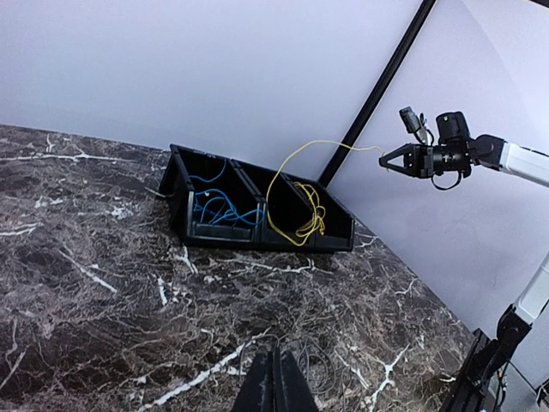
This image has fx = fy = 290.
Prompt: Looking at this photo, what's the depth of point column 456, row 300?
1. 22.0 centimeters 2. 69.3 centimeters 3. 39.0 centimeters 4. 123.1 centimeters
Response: 2. 69.3 centimeters

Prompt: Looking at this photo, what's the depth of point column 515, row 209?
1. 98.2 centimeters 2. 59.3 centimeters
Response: 2. 59.3 centimeters

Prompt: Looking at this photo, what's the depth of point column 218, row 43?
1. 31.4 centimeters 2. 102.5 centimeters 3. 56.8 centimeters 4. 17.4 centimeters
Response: 3. 56.8 centimeters

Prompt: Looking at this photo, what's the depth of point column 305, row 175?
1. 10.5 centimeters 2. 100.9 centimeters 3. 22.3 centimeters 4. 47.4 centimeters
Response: 2. 100.9 centimeters

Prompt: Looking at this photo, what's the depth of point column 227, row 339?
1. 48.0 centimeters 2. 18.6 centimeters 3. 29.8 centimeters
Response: 3. 29.8 centimeters

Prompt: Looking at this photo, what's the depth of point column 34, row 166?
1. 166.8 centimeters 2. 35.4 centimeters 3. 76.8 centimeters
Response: 2. 35.4 centimeters

